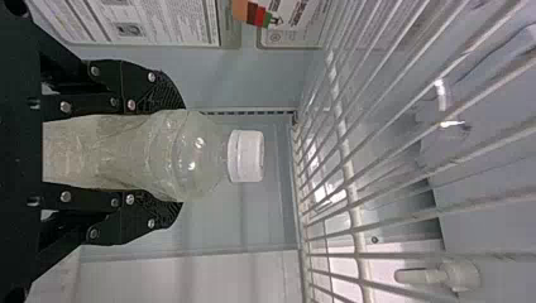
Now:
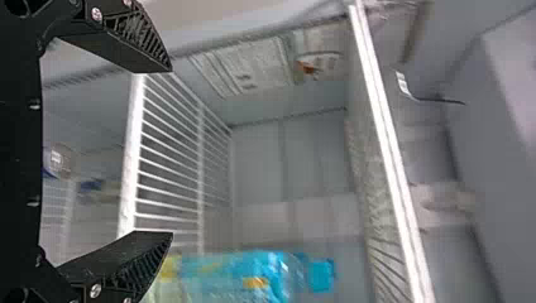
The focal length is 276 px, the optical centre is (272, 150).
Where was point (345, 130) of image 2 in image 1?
[289, 148]
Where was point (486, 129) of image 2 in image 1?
[512, 171]
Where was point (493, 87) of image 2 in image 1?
out of view
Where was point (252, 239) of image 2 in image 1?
out of view
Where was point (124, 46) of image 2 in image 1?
moved
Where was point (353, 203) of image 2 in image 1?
[291, 267]
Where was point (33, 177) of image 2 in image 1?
on the gripper
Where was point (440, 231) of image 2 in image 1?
out of view
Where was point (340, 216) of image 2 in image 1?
[269, 289]
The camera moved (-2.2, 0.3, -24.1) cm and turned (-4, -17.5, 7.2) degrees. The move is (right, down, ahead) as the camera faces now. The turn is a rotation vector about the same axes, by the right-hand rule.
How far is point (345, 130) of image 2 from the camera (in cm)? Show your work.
Match in image 1: (289, 148)
Lens distortion: small
Corrected for the turn = (289, 148) rotated by (4, 17.5, -7.2) degrees = (376, 120)
Shift in x = 376 - 345 = 31 px
Pixels from centre = 376 - 272 = 104 px
Depth = (focal length * move right - pixels from centre * move ahead) / shift = (276 * (-2.2) - 104 * (-24.1)) / 31 = (-607.2 - (-2506.4)) / 31 = 1899.2 / 31 = 61.3 cm
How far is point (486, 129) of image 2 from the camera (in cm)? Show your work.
Match in image 1: (512, 171)
Lens distortion: small
Corrected for the turn = (512, 171) rotated by (4, 17.5, -7.2) degrees = (723, 106)
Shift in x = 723 - 486 = 237 px
Pixels from centre = 723 - 272 = 451 px
Depth = (focal length * move right - pixels from centre * move ahead) / shift = (276 * (-2.2) - 451 * (-24.1)) / 237 = (-607.2 - (-10869.1)) / 237 = 10261.9 / 237 = 43.3 cm
